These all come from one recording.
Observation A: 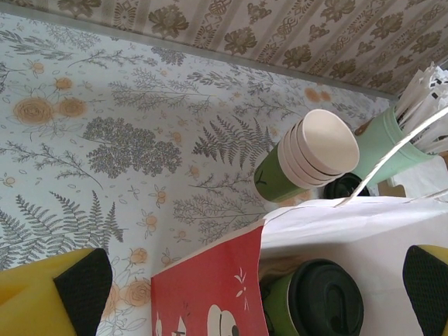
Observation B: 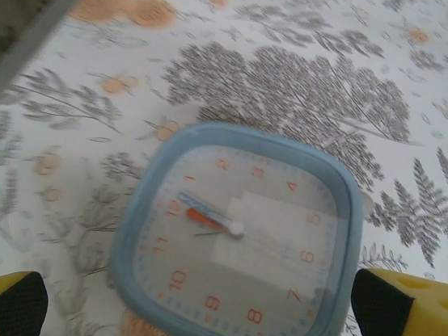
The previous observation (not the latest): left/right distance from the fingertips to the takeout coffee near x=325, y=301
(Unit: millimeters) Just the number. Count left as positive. -71
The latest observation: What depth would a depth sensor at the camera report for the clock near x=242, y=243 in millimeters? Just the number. 128
